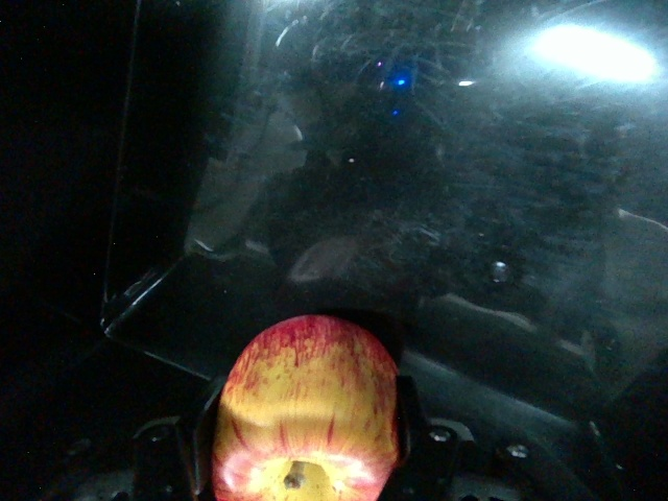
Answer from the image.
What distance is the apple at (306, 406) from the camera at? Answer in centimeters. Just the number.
12.1
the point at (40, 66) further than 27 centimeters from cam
no
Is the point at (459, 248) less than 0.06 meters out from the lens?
no
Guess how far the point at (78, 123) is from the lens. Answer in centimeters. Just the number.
13.1
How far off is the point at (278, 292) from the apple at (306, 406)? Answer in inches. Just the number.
2.3
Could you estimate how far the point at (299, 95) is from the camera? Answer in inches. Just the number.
5.3
